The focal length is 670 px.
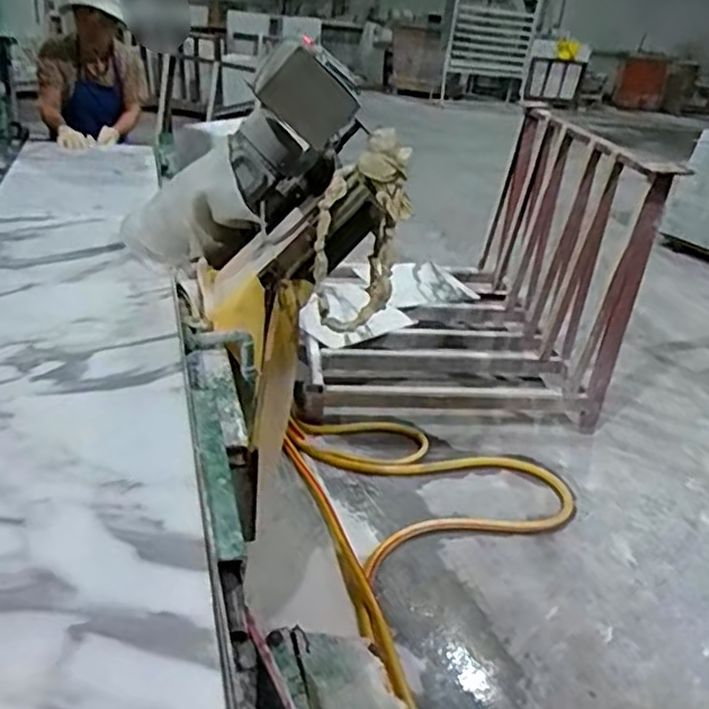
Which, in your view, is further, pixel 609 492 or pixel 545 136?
pixel 545 136

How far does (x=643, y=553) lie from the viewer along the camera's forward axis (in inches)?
76.04

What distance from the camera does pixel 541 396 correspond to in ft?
7.70

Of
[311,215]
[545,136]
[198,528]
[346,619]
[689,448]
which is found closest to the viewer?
[198,528]

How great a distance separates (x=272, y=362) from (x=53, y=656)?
85.5 cm

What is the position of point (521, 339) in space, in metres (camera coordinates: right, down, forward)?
(0.671, -0.061, 2.692)

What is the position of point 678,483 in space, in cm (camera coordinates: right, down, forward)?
(108.9, 43.3, 225.9)

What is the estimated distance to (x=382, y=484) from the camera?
2092mm

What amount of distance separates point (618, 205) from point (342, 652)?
5.768 ft

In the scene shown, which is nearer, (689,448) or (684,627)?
(684,627)

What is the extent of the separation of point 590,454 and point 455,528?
687 mm

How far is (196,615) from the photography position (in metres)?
0.72

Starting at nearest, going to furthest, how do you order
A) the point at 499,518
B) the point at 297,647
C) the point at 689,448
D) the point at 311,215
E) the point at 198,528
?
the point at 198,528
the point at 297,647
the point at 311,215
the point at 499,518
the point at 689,448

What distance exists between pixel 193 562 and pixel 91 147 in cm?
193.4

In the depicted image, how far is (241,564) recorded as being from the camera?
2.668 ft

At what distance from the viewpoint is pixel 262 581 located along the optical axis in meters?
1.68

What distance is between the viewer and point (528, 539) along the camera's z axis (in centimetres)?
194.4

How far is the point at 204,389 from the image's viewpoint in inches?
45.44

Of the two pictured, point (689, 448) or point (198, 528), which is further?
point (689, 448)

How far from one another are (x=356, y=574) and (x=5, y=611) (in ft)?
3.84

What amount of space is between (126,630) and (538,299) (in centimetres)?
230.7

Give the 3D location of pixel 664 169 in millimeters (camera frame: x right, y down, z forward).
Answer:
(907, -542, 1948)

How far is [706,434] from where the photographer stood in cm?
250.2
